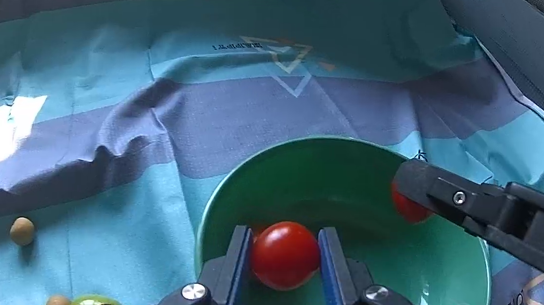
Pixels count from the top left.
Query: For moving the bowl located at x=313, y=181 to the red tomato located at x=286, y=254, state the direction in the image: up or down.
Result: Down
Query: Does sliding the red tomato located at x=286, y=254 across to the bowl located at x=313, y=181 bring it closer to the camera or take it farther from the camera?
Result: Farther
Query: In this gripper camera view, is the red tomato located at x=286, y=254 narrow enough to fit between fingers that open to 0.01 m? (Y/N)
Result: N
